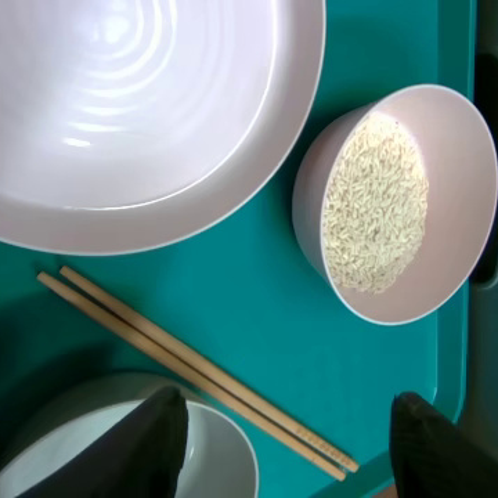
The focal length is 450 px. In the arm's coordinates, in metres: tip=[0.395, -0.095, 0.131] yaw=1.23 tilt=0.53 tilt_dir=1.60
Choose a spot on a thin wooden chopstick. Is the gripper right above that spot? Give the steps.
Thin wooden chopstick: at (121, 310)
Where the gripper would land: (148, 253)
Error right in the image ≈ -0.015 m
Error up in the image ≈ -0.024 m
Image right, in the arm's axes = (cos(yaw), sin(yaw)) = (cos(1.23), sin(1.23)) = (0.334, 0.942)
Image up, in the arm's axes = (-sin(yaw), cos(yaw)) = (-0.942, 0.334)
Move = error right * image right + error up * image up = -0.015 * (0.334, 0.942) + (-0.024) * (-0.942, 0.334) = (0.018, -0.022) m
New position = tip + move = (0.395, -0.095) + (0.018, -0.022) = (0.413, -0.117) m
Length of the move = sqrt(0.018^2 + (-0.022)^2) = 0.028 m
Lined up (within 0.02 m)? 0.028 >= 0.02, so no
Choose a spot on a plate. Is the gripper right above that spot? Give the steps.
Plate: at (82, 123)
Where the gripper would land: (148, 253)
Error right in the image ≈ -0.023 m
Error up in the image ≈ 0.058 m
Image right, in the arm's axes = (cos(yaw), sin(yaw)) = (cos(1.23), sin(1.23)) = (0.334, 0.942)
Image up, in the arm's axes = (-sin(yaw), cos(yaw)) = (-0.942, 0.334)
Move = error right * image right + error up * image up = -0.023 * (0.334, 0.942) + 0.058 * (-0.942, 0.334) = (-0.062, -0.002) m
New position = tip + move = (0.395, -0.095) + (-0.062, -0.002) = (0.333, -0.097) m
Length of the move = sqrt((-0.062)^2 + (-0.002)^2) = 0.062 m
Lined up (within 0.02 m)? 0.062 >= 0.02, so no
